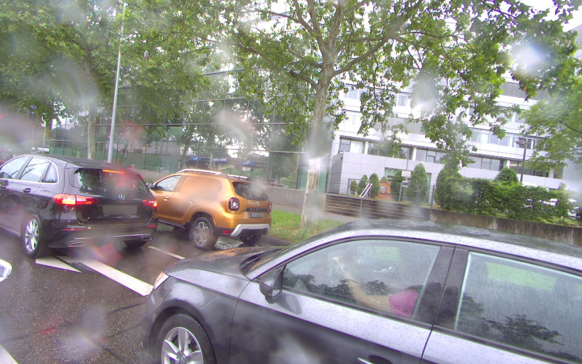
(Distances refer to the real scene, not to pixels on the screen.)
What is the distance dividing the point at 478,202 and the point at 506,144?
129 ft

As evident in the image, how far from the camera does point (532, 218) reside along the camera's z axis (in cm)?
1431

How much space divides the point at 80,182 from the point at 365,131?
10.1m

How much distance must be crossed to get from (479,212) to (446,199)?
1.64m

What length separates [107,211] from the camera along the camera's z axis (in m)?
4.69

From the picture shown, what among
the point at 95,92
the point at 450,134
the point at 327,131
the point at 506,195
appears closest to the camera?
the point at 450,134

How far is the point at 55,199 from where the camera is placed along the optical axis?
169 inches

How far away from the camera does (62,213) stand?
4283 mm

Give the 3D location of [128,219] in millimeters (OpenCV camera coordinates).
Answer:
(-2736, 464, 4997)

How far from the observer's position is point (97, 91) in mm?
17631

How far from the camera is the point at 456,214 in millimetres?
15527

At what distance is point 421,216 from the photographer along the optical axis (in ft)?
55.4

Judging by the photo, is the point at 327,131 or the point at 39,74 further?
the point at 39,74

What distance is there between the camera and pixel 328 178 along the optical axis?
63.6 feet

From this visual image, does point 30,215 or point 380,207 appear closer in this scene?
point 30,215

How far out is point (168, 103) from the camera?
58.1 feet

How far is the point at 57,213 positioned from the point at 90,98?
47.2 ft

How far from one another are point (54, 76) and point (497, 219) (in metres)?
25.4

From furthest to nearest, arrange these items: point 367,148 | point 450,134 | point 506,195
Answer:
point 367,148, point 506,195, point 450,134

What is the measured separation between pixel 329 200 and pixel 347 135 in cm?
2561

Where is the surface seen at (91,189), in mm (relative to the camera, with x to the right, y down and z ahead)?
(-3320, -16, 4949)

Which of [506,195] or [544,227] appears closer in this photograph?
[544,227]

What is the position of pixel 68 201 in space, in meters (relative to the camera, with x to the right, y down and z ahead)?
(-3.24, 0.16, 4.33)
